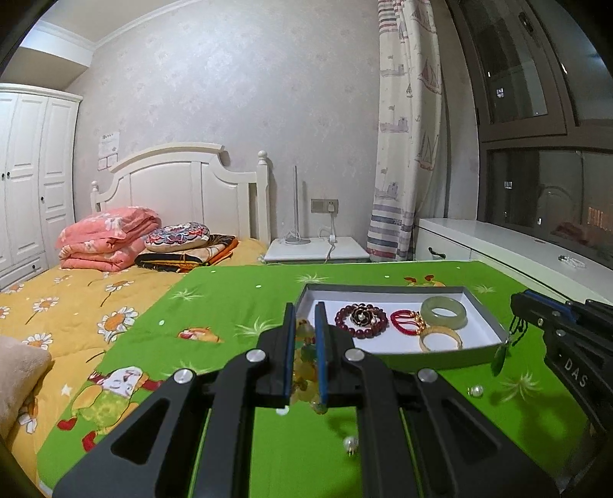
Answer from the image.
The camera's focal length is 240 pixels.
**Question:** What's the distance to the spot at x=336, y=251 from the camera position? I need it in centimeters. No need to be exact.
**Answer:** It's about 124 centimeters away.

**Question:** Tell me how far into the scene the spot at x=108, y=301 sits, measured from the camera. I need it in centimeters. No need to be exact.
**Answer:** About 66 centimeters.

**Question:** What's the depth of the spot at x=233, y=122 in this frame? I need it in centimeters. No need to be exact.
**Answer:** Close to 132 centimeters.

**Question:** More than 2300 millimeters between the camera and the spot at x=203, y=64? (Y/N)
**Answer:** N

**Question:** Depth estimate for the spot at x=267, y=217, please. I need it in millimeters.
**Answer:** Roughly 1468 millimeters.

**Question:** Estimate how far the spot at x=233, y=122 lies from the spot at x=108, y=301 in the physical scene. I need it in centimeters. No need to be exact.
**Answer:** I'd say 126 centimeters.

